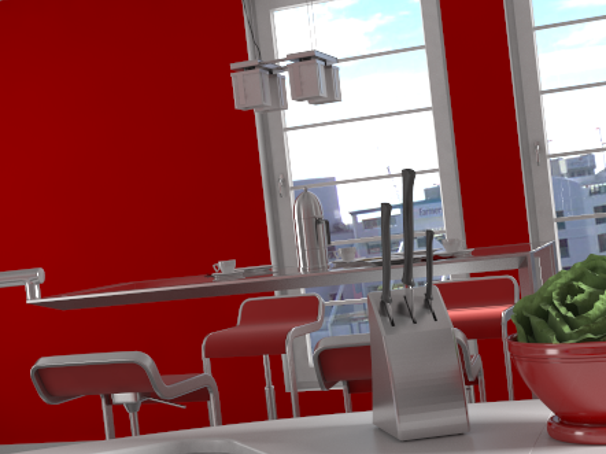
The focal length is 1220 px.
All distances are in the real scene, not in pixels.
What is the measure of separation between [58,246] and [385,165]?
1870mm

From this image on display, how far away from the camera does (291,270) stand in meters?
4.24

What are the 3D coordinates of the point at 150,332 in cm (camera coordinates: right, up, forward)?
(-83, -57, 654)

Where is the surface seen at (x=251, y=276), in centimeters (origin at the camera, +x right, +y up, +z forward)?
(-18, -17, 413)

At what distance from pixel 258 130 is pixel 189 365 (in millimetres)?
1302

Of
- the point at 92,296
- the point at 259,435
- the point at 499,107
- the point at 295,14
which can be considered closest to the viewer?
the point at 259,435

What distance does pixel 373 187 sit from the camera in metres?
6.30

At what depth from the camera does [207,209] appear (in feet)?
21.1

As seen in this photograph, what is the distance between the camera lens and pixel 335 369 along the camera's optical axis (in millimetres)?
3247

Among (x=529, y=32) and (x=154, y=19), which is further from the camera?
(x=154, y=19)

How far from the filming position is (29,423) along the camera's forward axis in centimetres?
677

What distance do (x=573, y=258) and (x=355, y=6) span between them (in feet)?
5.46

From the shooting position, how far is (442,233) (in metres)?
6.20

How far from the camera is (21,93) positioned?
671cm

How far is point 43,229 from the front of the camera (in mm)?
6703

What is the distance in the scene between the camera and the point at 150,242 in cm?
652

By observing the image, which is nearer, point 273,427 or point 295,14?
point 273,427

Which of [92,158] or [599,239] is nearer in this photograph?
[599,239]

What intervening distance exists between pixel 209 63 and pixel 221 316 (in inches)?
52.4

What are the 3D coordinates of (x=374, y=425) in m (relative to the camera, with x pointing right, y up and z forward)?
(0.09, -0.26, 1.63)

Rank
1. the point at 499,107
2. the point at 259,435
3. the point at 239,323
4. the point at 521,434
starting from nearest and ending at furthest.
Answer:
1. the point at 521,434
2. the point at 259,435
3. the point at 239,323
4. the point at 499,107

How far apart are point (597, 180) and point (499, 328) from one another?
1563 mm

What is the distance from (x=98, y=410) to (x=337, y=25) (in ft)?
8.05
